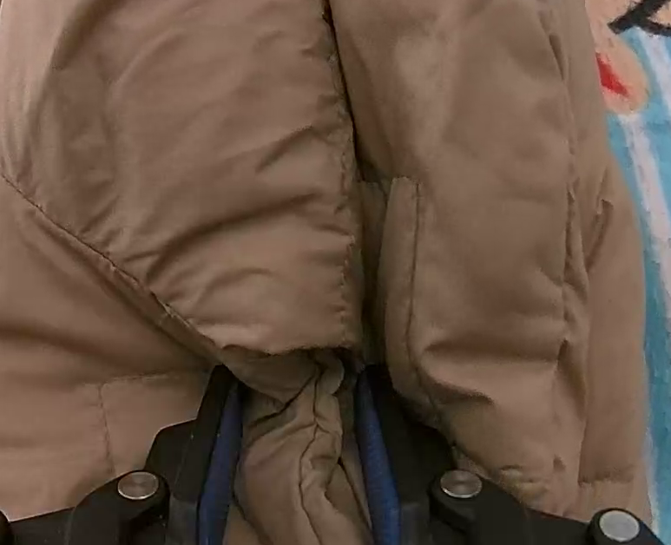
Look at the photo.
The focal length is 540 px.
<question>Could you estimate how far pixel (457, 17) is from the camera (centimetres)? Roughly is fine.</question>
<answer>about 7 centimetres</answer>
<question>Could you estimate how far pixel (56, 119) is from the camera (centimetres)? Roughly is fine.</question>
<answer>about 8 centimetres</answer>
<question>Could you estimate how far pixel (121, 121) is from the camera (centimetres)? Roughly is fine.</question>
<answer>about 8 centimetres</answer>
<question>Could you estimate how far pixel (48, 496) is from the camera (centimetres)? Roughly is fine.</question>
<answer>about 9 centimetres</answer>
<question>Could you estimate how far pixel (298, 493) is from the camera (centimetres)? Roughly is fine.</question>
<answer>about 8 centimetres</answer>
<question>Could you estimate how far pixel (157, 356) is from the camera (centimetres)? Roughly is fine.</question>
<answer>about 10 centimetres</answer>
